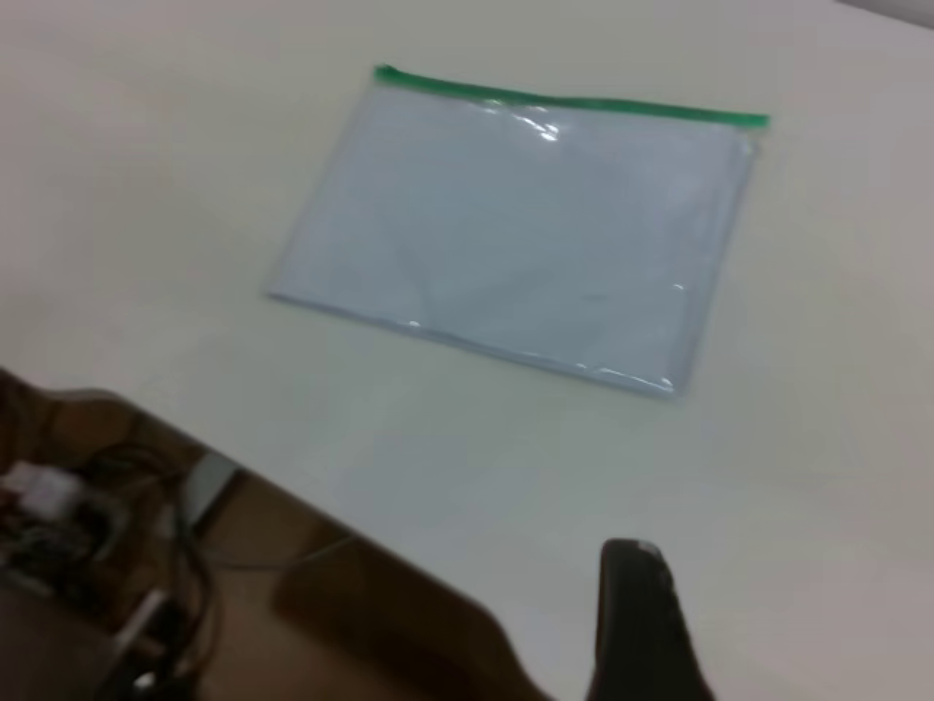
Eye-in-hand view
Before I do anything, I need to know how wide the bag at 526,219 is. Use centimetres. 30.8 centimeters
Find the distance between the bag at 526,219 and the camera. Use centimetres. 65.2 centimeters
